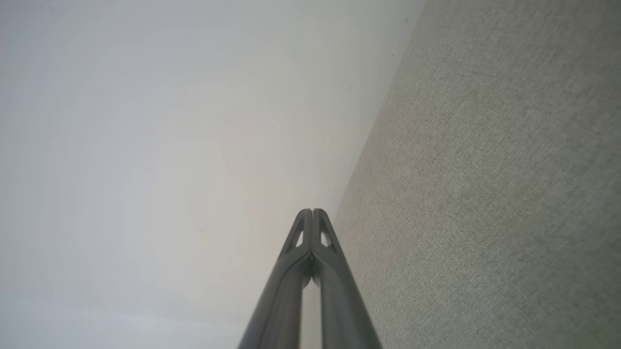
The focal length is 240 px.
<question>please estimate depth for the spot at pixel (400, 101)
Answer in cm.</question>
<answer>about 30.7 centimeters</answer>
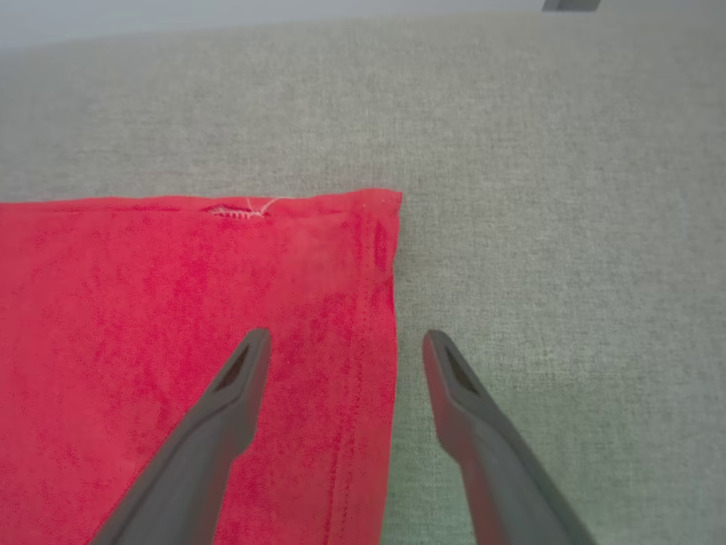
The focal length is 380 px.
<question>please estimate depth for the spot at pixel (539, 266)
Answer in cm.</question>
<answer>about 16.4 centimeters</answer>
